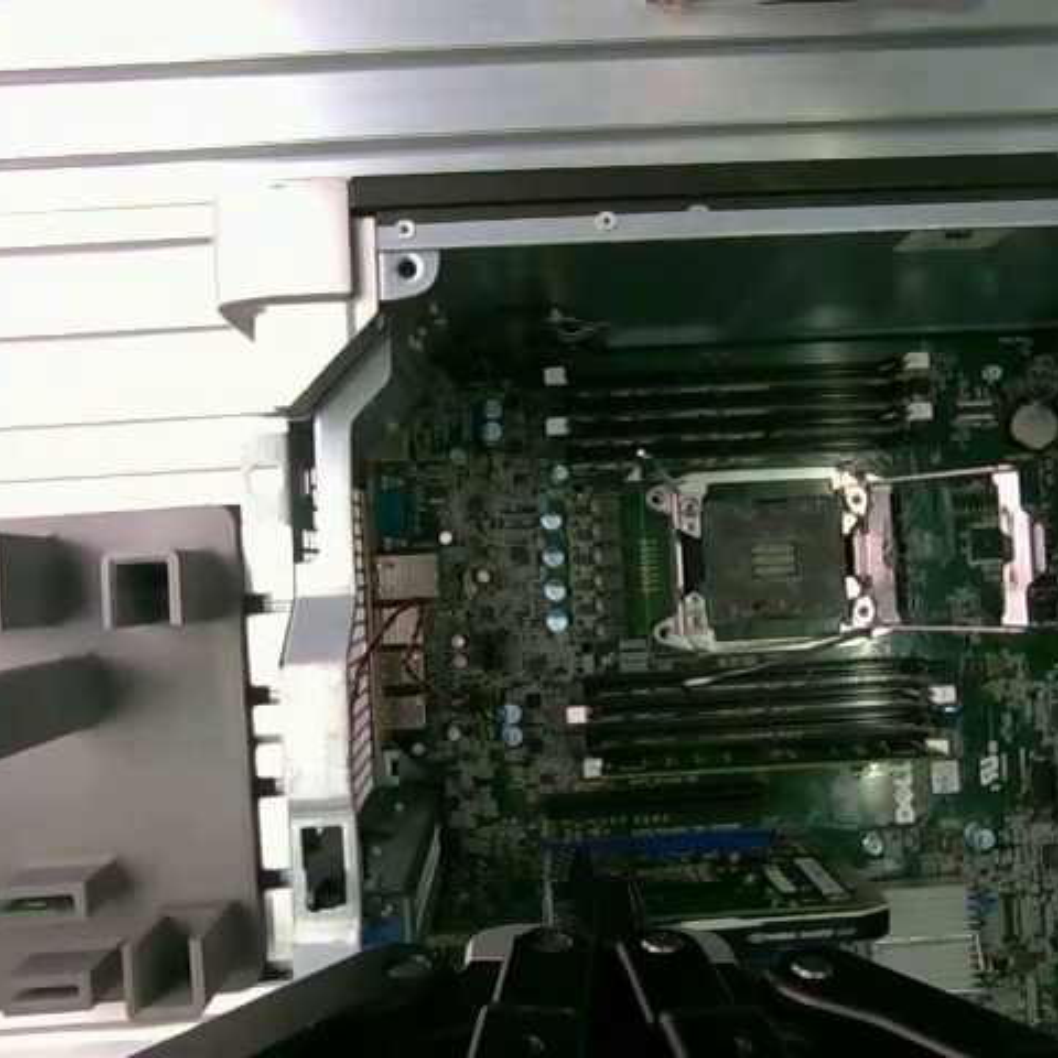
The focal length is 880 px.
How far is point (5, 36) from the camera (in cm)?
38.3
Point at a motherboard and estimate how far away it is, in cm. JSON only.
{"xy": [739, 618], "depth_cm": 36.0}
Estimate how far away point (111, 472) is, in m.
0.38
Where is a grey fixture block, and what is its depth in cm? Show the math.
Location: (58, 981)
Endpoints: (60, 953), (64, 1010)
Apparent size = √((64 - 60)² + (1010 - 953)²) = 57 px
Real size ≈ 2.2 cm
Distance = focal length · real size / apparent size = 880 · 2.2 / 57 = 34.0 cm
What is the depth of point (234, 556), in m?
0.38
